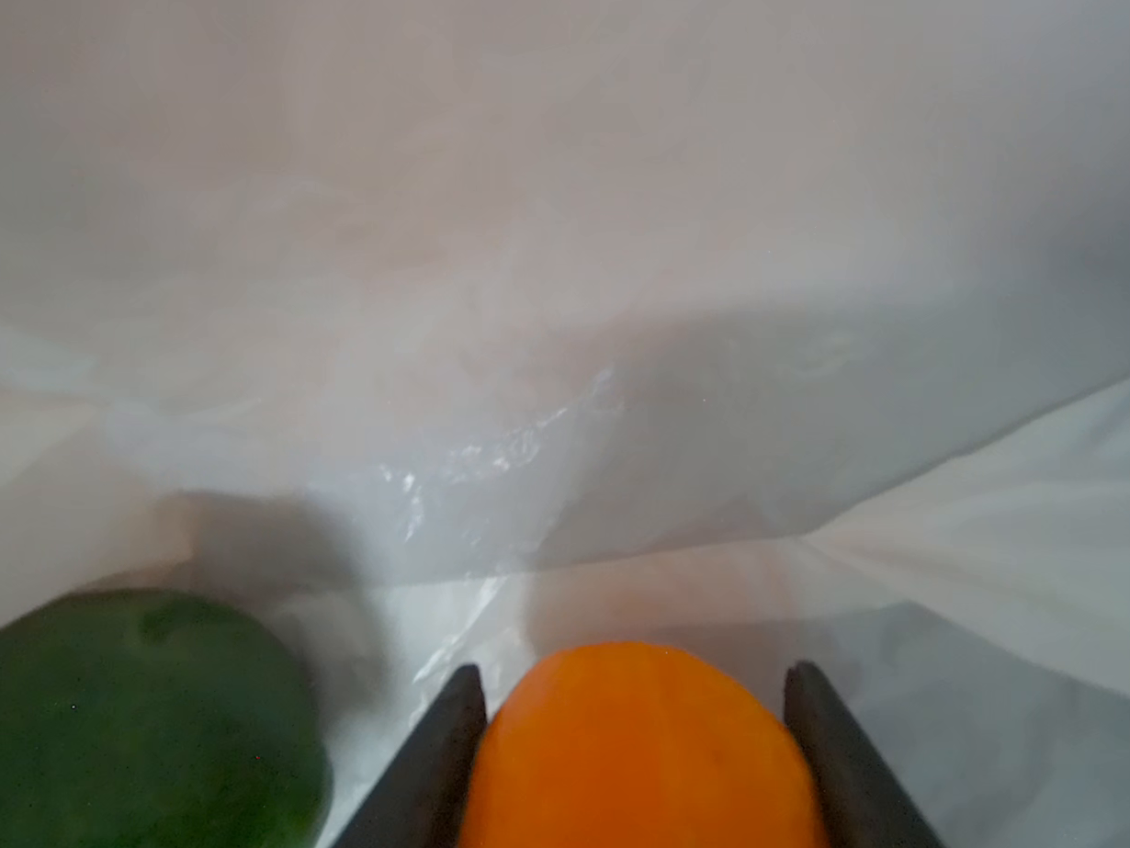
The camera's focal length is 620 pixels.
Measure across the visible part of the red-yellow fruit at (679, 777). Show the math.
Physical size ≈ 4.2 cm
Edges: (472, 777), (810, 777)
Apparent size = 810 - 472 = 338 px
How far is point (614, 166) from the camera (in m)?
0.118
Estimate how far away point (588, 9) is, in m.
0.121
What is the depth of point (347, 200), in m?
0.132
